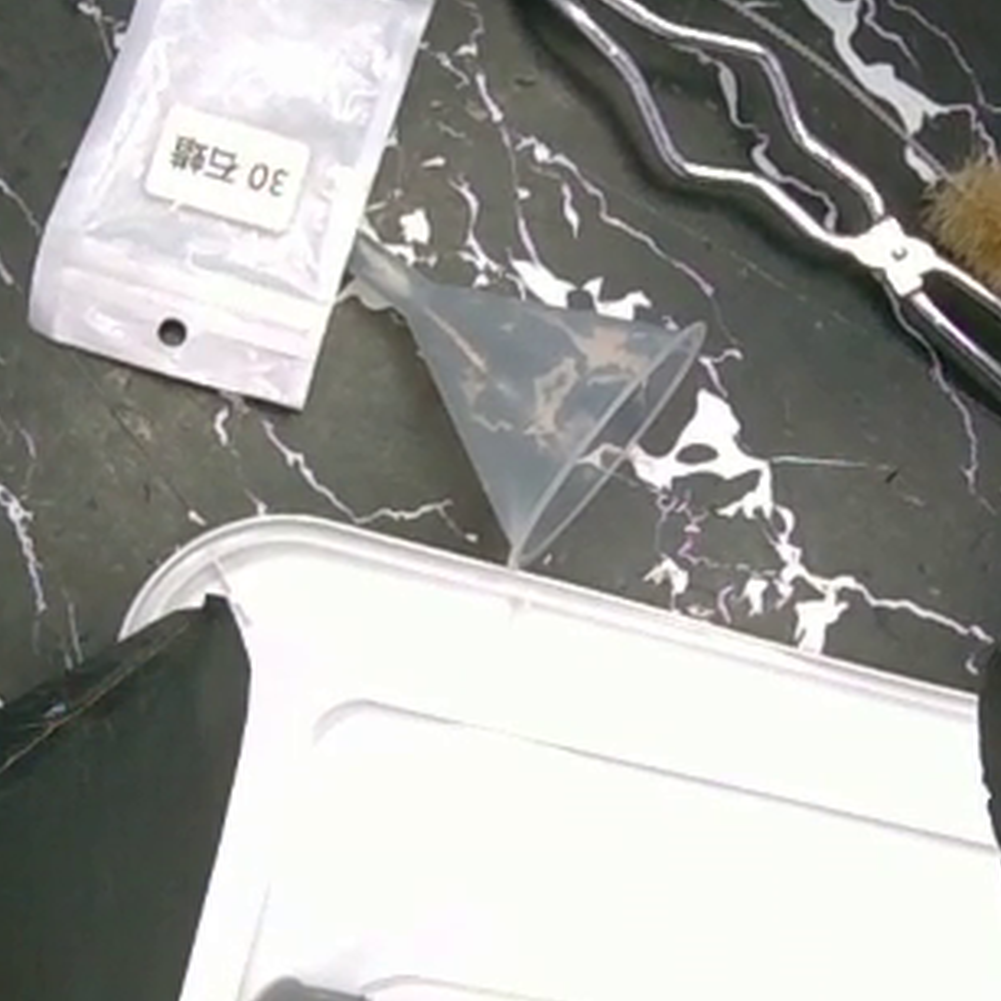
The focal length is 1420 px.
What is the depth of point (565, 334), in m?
0.304
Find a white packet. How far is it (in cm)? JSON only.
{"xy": [220, 174], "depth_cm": 28.8}
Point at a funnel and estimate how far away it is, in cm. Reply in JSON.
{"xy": [559, 379], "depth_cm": 30.6}
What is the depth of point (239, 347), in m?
0.288
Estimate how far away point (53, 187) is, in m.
0.291
